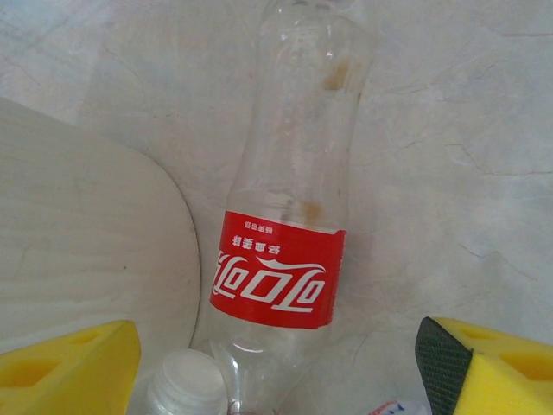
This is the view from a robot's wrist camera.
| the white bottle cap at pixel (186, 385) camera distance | 7 in |
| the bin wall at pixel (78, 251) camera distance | 6 in |
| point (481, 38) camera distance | 7 in |
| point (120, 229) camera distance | 7 in |
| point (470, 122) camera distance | 7 in |
